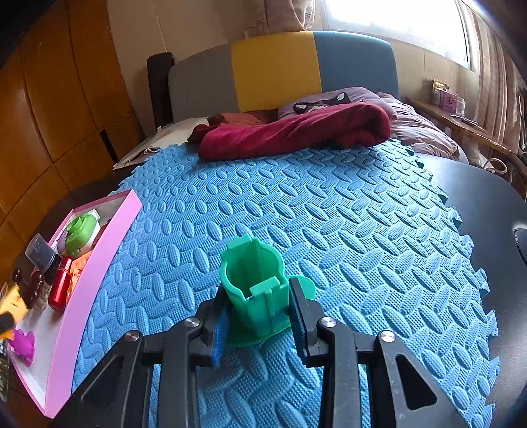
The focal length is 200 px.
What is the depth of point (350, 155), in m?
0.265
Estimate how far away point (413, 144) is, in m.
0.338
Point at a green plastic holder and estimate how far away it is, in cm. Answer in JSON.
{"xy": [253, 278], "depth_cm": 10.9}
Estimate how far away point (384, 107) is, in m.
0.387
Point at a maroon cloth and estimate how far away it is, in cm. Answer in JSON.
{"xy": [361, 123], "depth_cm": 23.5}
